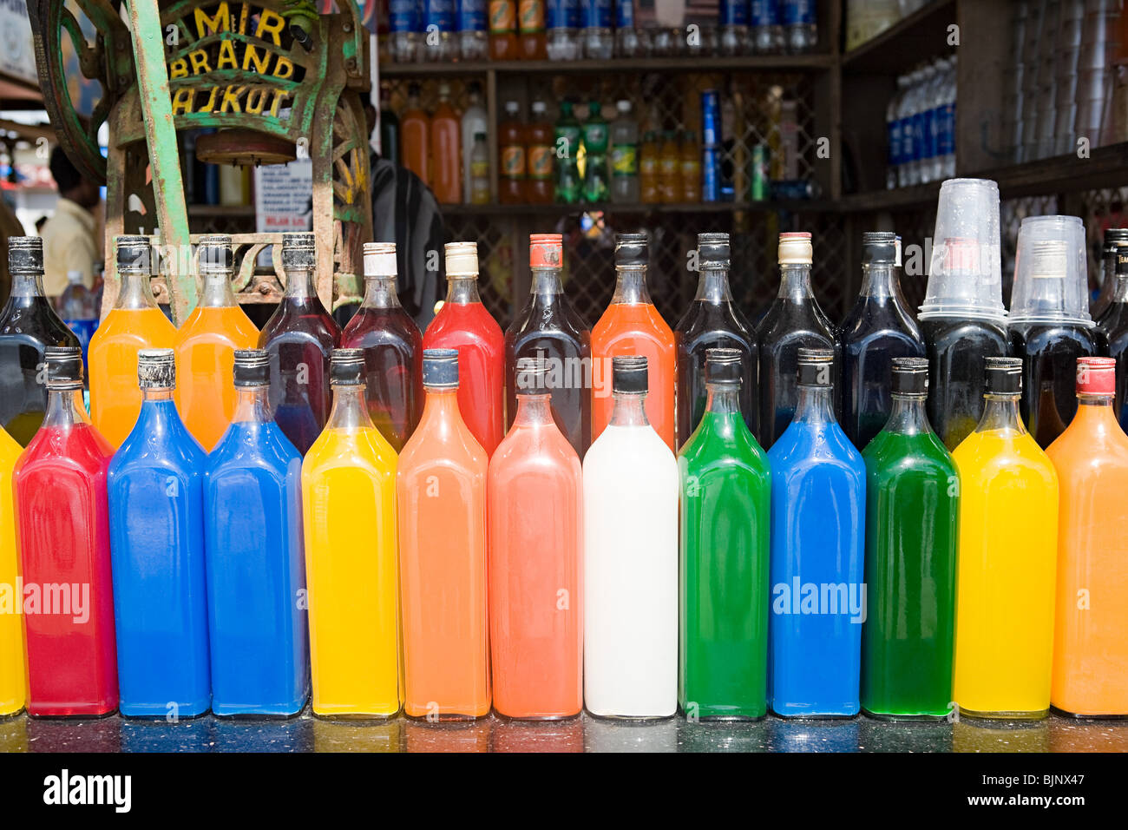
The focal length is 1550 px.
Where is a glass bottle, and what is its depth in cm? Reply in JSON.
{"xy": [160, 556], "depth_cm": 123.6}
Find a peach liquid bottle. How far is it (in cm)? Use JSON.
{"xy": [443, 552], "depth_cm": 122.0}
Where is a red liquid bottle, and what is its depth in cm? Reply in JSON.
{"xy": [67, 553], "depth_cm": 124.7}
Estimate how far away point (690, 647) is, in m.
1.237
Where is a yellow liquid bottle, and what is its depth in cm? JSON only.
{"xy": [352, 556], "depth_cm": 122.5}
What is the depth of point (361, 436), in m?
1.226
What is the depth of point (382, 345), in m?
1.309
